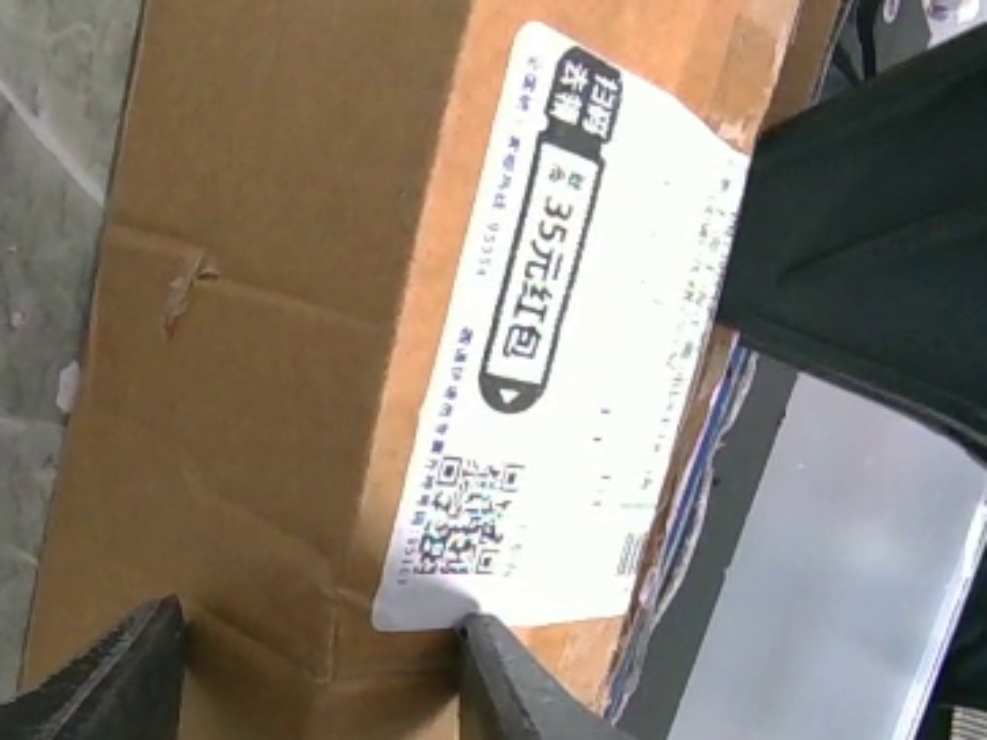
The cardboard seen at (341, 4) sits 8.1 centimeters from the gripper's fingertips.
